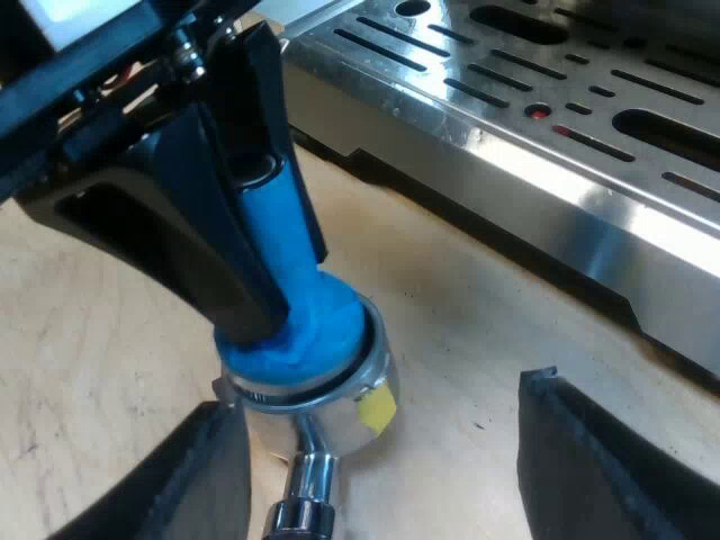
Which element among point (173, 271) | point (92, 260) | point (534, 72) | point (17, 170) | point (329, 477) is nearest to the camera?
point (17, 170)

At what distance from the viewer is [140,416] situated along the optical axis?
279mm

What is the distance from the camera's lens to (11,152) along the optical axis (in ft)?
0.480

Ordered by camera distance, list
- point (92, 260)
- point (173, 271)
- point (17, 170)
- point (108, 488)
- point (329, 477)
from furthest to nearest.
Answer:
point (92, 260) → point (108, 488) → point (329, 477) → point (173, 271) → point (17, 170)

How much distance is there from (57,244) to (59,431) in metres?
0.120

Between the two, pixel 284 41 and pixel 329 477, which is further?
pixel 284 41

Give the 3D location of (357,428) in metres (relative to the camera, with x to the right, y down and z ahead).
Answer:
(-0.004, 0.050, 0.234)

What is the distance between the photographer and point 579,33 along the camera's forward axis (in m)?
0.326

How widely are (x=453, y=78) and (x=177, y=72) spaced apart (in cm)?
16.7

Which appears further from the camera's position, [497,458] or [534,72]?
[534,72]

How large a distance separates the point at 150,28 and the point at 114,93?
20 millimetres

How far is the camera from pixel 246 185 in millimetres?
191

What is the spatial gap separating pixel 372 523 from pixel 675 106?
20.1 centimetres

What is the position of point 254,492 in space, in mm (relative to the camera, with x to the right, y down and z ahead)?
(-42, 76, 249)

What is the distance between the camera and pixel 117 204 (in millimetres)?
186

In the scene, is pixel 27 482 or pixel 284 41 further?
pixel 284 41

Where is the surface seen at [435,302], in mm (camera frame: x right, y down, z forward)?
(29, 9, 299)

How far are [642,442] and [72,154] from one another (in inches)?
5.26

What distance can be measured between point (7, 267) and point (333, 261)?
170 mm

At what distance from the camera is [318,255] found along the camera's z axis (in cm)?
22.5

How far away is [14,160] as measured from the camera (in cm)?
14.7

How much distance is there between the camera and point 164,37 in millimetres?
167

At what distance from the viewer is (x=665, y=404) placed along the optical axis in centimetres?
25.1
